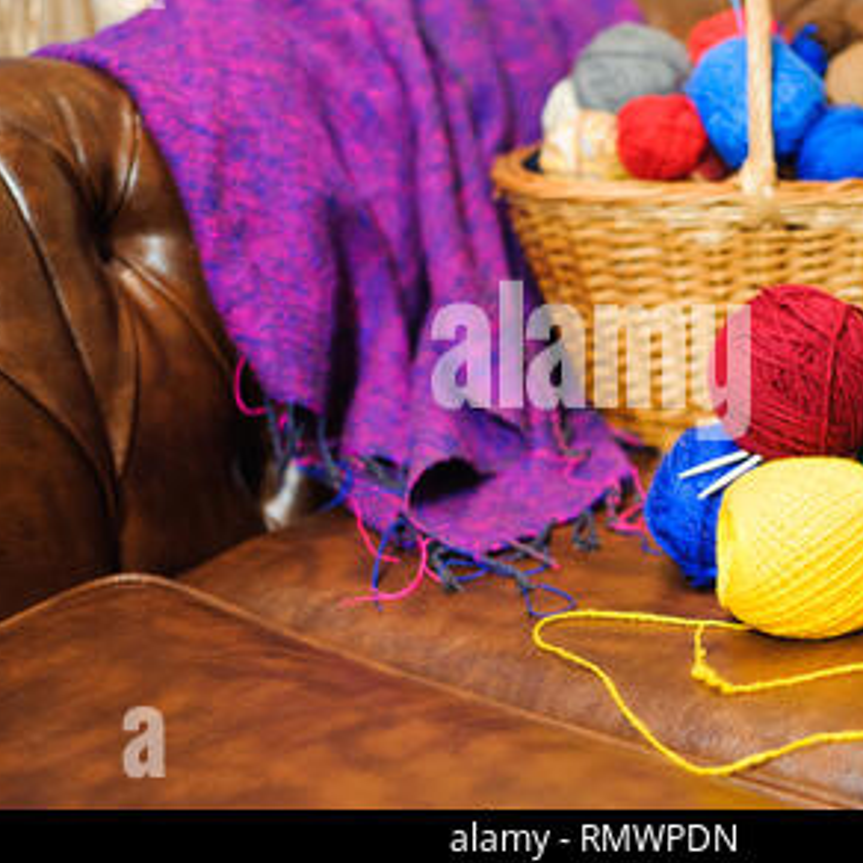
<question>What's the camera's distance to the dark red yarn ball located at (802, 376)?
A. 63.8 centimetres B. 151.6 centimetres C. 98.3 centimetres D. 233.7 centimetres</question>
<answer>C</answer>
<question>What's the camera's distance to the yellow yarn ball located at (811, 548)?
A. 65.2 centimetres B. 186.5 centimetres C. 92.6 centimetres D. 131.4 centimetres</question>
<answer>C</answer>
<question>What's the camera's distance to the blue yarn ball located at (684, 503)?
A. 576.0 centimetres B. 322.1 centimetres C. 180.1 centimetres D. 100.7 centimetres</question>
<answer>D</answer>
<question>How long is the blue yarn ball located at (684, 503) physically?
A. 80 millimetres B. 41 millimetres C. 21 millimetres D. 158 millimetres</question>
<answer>A</answer>
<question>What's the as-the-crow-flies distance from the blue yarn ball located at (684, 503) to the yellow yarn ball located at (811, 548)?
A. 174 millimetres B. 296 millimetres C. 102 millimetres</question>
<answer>C</answer>
